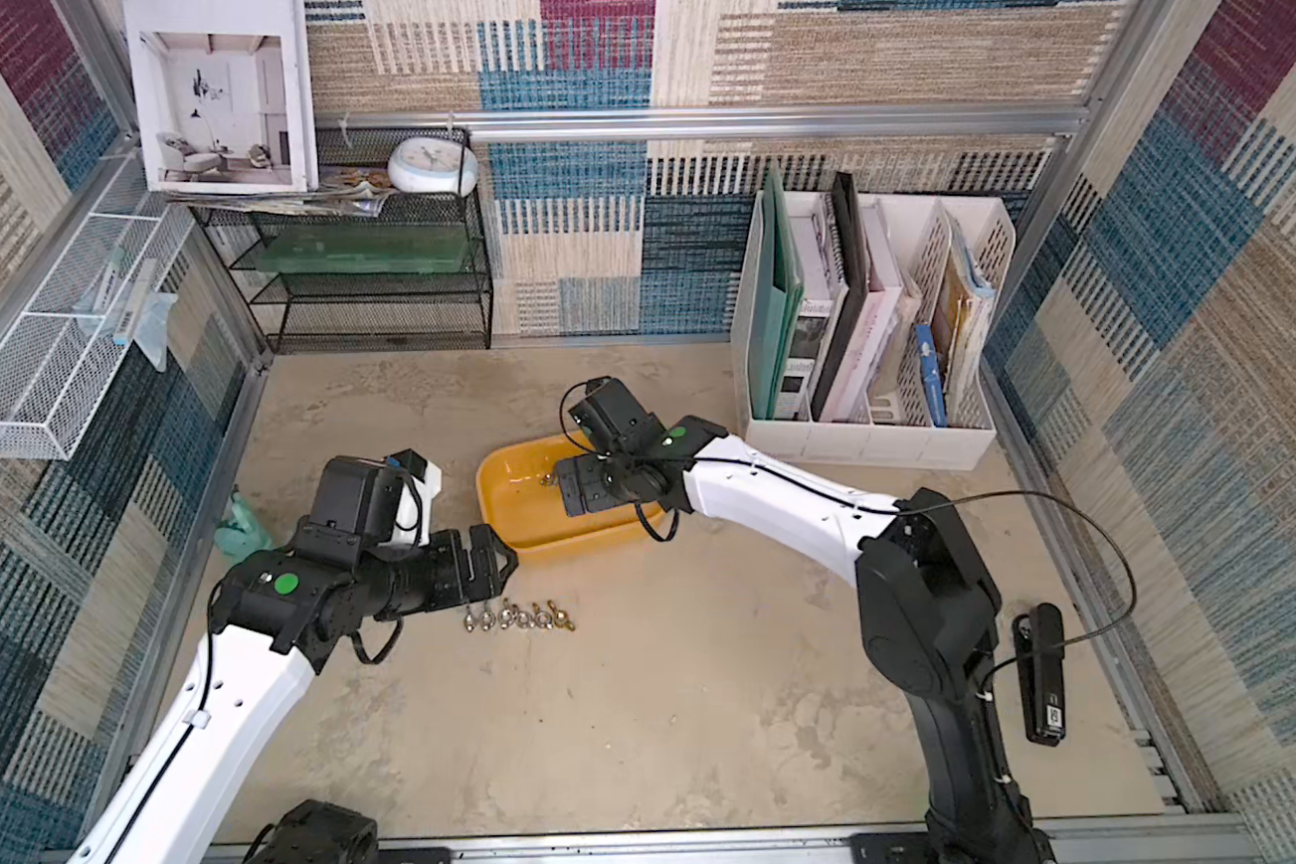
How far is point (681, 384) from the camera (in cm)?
119.3
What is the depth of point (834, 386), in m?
0.965
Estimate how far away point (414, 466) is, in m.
0.702
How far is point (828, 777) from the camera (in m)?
0.822
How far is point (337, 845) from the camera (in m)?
0.636
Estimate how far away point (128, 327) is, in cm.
76.6
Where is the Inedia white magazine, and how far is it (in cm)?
(226, 100), 80.0 cm
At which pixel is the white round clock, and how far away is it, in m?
(416, 162), 0.918 m
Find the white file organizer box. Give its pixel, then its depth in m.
(878, 321), 0.958 m
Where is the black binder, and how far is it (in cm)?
(842, 186), 97.2 cm
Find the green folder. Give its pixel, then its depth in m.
(778, 306), 0.856 m
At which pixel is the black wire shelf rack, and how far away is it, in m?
(308, 263), 0.951 m
